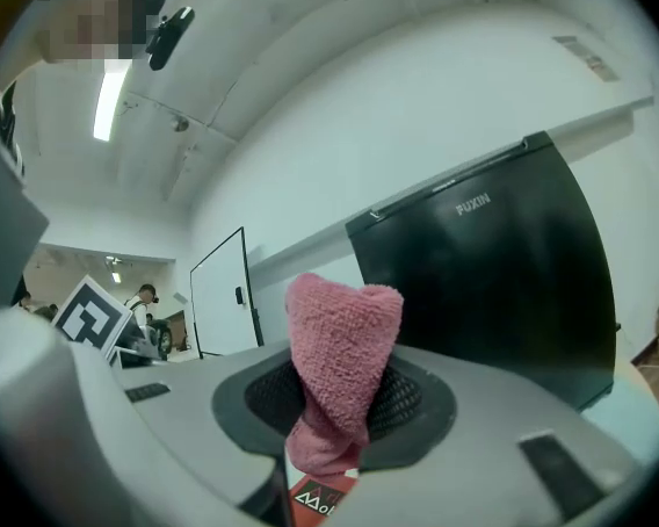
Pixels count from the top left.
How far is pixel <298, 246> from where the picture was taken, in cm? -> About 112.8 cm.
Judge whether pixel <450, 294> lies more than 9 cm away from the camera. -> yes
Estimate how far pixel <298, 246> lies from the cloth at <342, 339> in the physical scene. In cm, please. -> It's about 109.5 cm.
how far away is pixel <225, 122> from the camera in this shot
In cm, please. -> Maybe 141.1 cm.
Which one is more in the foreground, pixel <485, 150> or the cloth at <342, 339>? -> The cloth at <342, 339>, I think.
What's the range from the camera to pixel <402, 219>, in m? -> It's roughly 0.255 m from the lens.
